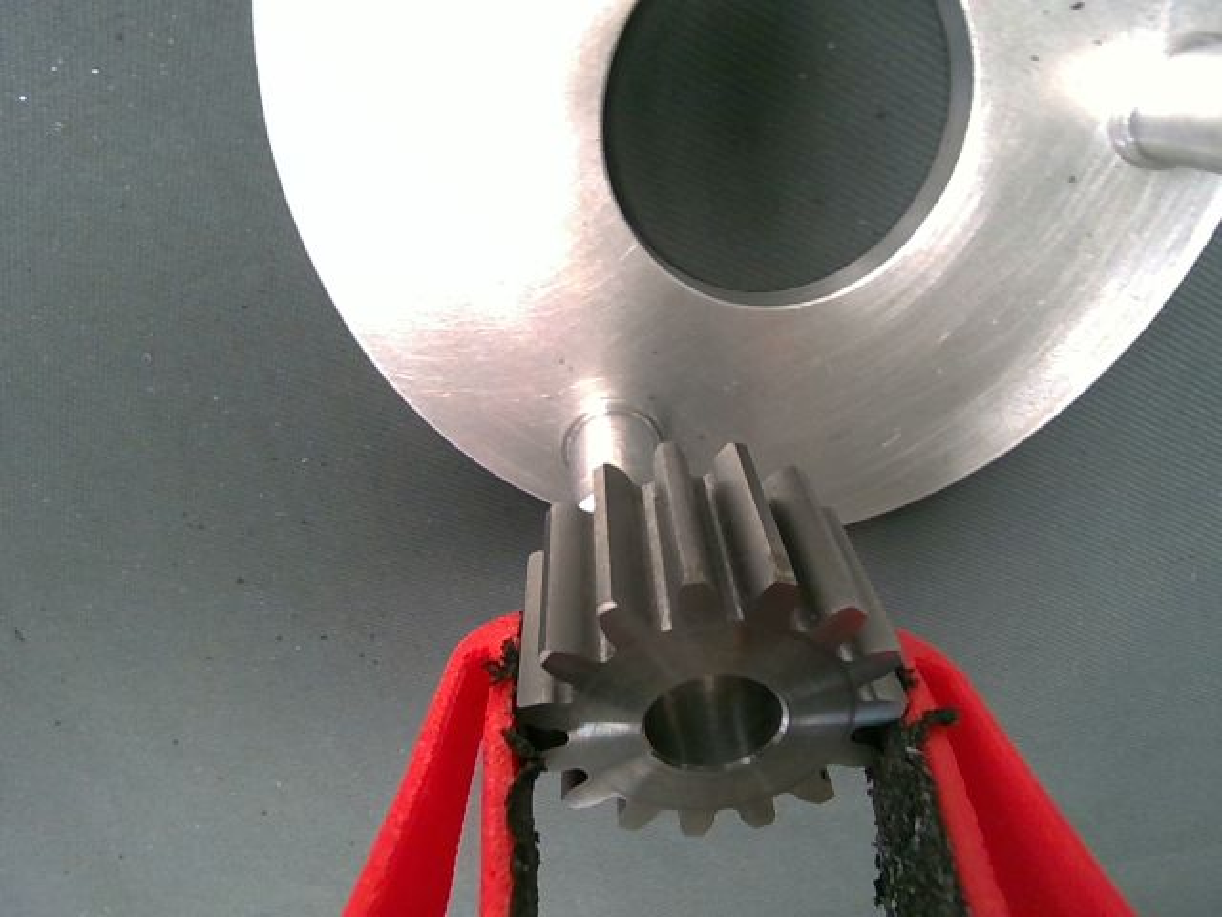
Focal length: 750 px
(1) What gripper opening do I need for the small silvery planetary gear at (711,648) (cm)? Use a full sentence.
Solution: The real width of the small silvery planetary gear at (711,648) is roughly 3.9cm.
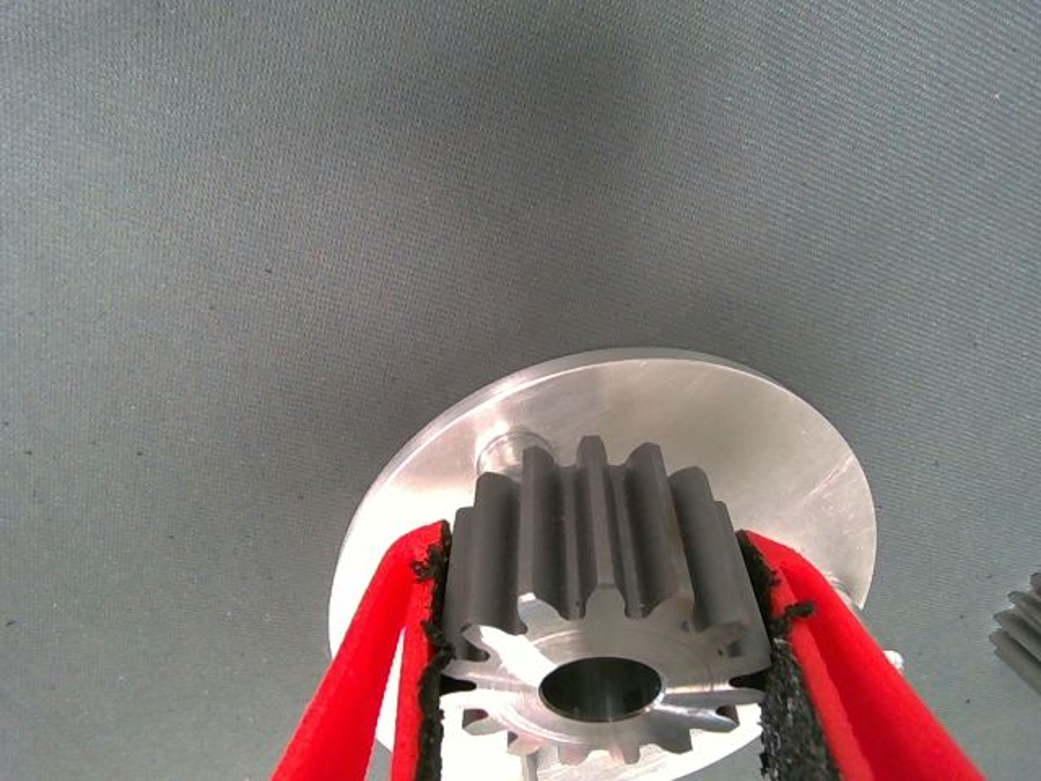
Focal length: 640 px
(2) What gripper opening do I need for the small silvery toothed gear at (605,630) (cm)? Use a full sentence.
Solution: The real width of the small silvery toothed gear at (605,630) is roughly 3.8cm.
